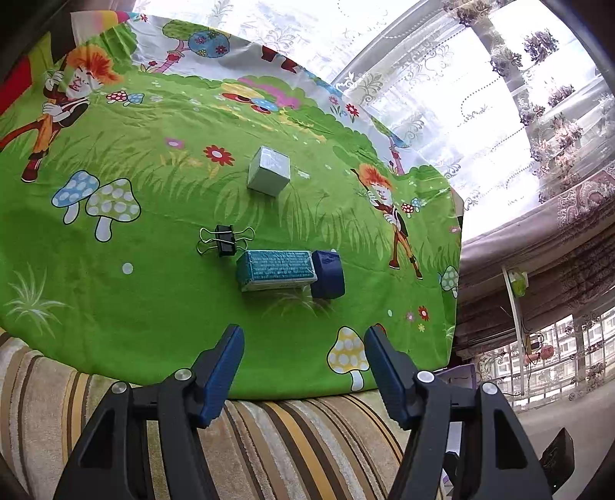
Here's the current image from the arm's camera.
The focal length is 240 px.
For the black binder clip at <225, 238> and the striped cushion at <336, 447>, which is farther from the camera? black binder clip
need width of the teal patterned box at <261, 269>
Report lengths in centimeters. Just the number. 3.3
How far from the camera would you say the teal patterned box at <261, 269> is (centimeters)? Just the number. 19.5
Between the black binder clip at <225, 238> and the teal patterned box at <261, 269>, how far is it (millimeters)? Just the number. 43
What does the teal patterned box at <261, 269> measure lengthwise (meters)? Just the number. 0.072
